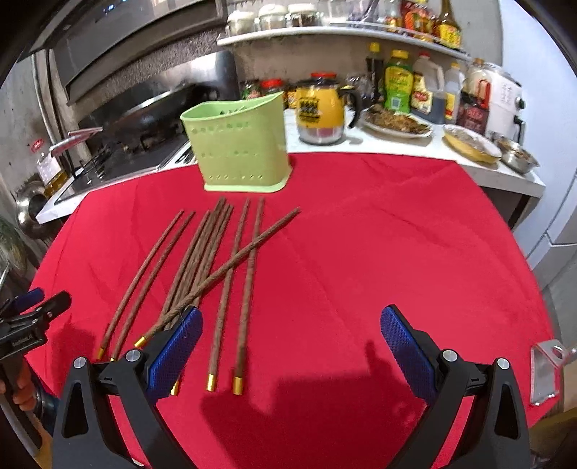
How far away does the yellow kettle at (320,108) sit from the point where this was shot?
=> 35.3 centimetres
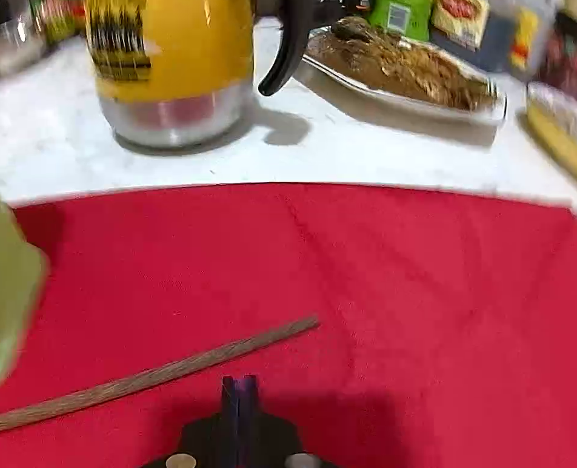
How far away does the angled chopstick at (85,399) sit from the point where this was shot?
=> 11.4 centimetres
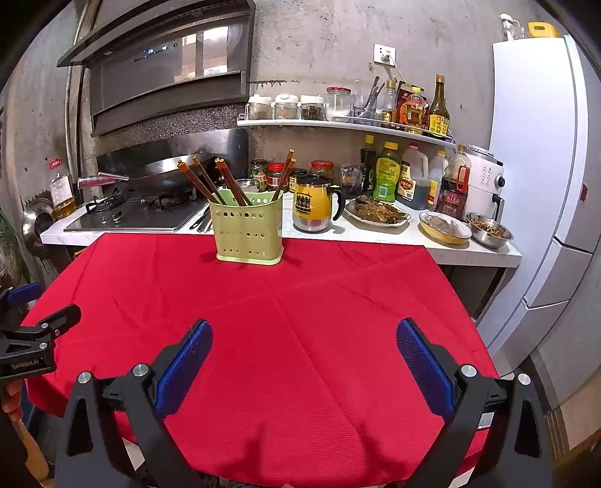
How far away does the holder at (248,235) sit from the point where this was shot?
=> 43.5 centimetres
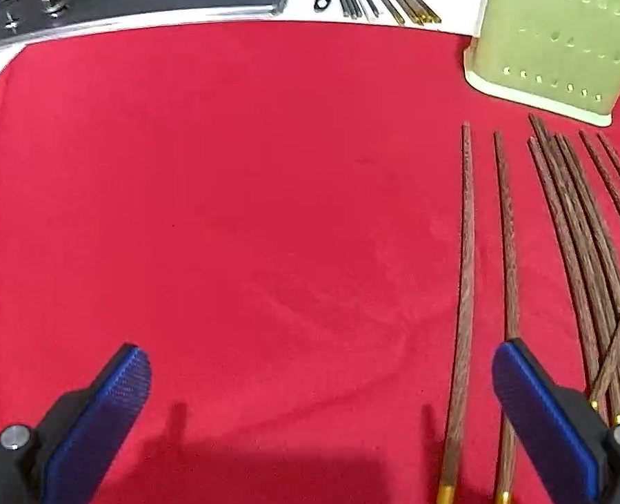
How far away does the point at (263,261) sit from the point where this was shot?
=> 21.4 centimetres
